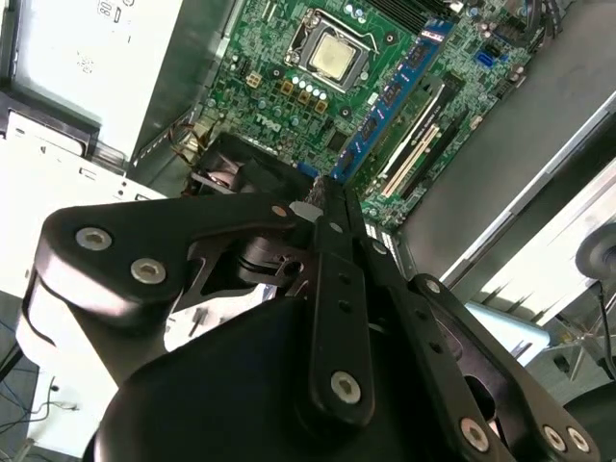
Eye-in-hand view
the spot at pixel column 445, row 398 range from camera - 71 millimetres
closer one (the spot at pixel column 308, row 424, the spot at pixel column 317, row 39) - the spot at pixel column 308, row 424
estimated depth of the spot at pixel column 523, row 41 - 297 millimetres
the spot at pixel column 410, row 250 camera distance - 392 millimetres
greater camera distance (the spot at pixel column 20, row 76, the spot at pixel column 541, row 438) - the spot at pixel column 20, row 76
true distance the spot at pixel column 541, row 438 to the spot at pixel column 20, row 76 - 297 millimetres
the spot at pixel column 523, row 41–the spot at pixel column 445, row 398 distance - 322 millimetres
